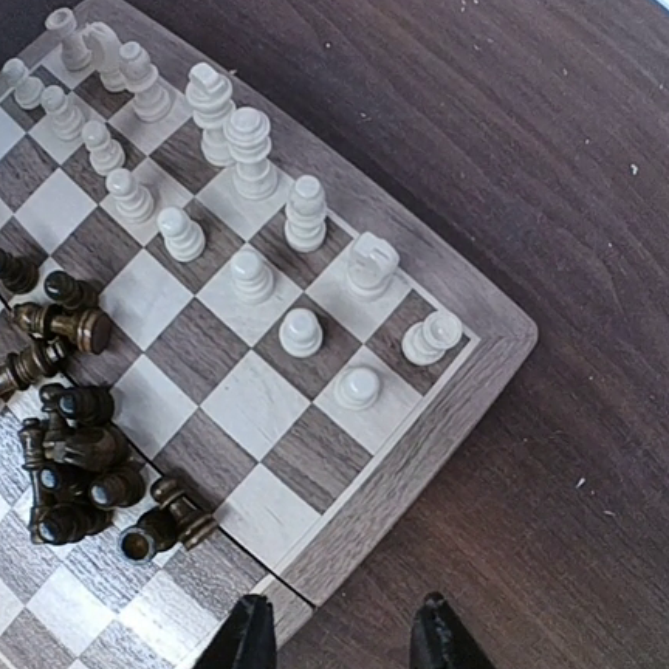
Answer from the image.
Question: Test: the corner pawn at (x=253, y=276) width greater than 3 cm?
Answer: No.

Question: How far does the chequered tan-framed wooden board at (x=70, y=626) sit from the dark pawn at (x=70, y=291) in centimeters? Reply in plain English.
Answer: 13.4 cm or so.

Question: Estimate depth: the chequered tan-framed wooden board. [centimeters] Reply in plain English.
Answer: I'd estimate 17.2 cm.

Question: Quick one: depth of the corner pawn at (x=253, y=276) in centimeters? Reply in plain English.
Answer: Maybe 19.0 cm.

